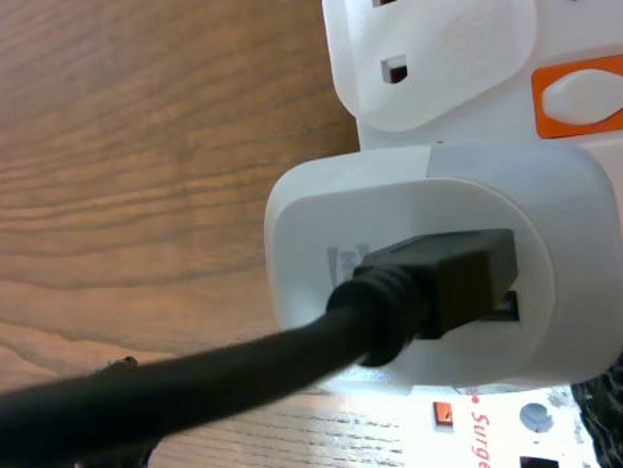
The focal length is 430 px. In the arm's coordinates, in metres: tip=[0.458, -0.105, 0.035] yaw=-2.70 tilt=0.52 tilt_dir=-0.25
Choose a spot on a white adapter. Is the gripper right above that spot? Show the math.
White adapter: pixel (469, 196)
Spot straight below the gripper: (407, 319)
Error right in the image ≈ 0.026 m
Error up in the image ≈ 0.042 m
Image right, in the arm's axes = (cos(yaw), sin(yaw)) = (cos(-2.70), sin(-2.70)) = (-0.904, -0.427)
Image up, in the arm's axes = (-sin(yaw), cos(yaw)) = (0.427, -0.904)
Move = error right × image right + error up × image up = 0.026 × (-0.904, -0.427) + 0.042 × (0.427, -0.904) = (-0.006, -0.049) m
Target = tip + move = (0.458, -0.105) + (-0.006, -0.049) = (0.452, -0.154) m
Length of the move = √((-0.006)² + (-0.049)²) = 0.049 m
Lined up (within 0.02 m)? 0.049 ≥ 0.02, so no
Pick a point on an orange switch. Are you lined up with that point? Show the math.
Orange switch: pixel (585, 98)
Spot straight below the gripper: (407, 319)
Error right in the image ≈ 0.045 m
Error up in the image ≈ 0.063 m
Image right, in the arm's axes = (cos(yaw), sin(yaw)) = (cos(-2.70), sin(-2.70)) = (-0.904, -0.427)
Image up, in the arm's axes = (-sin(yaw), cos(yaw)) = (0.427, -0.904)
Move = error right × image right + error up × image up = 0.045 × (-0.904, -0.427) + 0.063 × (0.427, -0.904) = (-0.014, -0.076) m
Target = tip + move = (0.458, -0.105) + (-0.014, -0.076) = (0.444, -0.181) m
Length of the move = √((-0.014)² + (-0.076)²) = 0.077 m
Lined up (within 0.02 m)? 0.077 ≥ 0.02, so no
